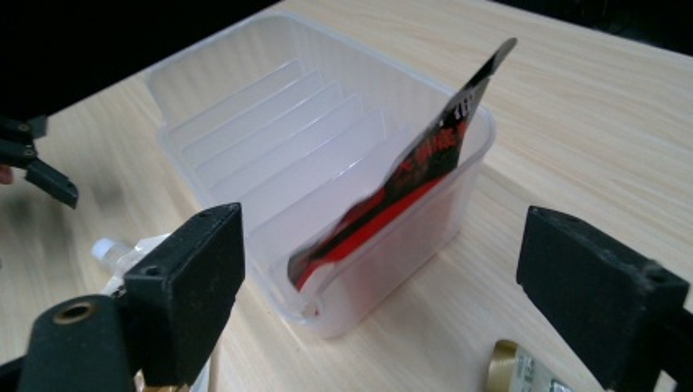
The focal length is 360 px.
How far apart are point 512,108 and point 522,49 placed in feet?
0.320

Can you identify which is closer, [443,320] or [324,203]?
[443,320]

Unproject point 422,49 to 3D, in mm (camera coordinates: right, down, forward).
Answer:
(85, -163, 395)

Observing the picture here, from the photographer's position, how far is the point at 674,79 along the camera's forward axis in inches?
12.08

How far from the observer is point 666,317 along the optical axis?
0.061 m

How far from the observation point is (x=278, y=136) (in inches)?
10.63

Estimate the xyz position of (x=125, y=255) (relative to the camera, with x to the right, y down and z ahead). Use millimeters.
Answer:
(-162, 44, 258)

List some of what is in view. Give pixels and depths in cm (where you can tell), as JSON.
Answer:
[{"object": "gold-and-green packet", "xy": [522, 371], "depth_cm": 17.7}, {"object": "red pouch", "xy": [412, 175]}, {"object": "bin", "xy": [245, 105], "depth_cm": 28.3}]

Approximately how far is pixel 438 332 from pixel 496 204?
4.06 inches

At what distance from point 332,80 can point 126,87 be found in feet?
1.033

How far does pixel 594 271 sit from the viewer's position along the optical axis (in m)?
0.071

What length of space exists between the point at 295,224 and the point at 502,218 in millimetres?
146

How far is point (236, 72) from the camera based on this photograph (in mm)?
299

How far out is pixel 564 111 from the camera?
0.304m

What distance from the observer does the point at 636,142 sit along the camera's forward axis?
0.272 metres

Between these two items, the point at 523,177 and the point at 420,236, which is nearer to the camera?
the point at 420,236

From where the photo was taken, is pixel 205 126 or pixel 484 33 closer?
pixel 205 126

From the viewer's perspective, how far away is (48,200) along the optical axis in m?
0.334
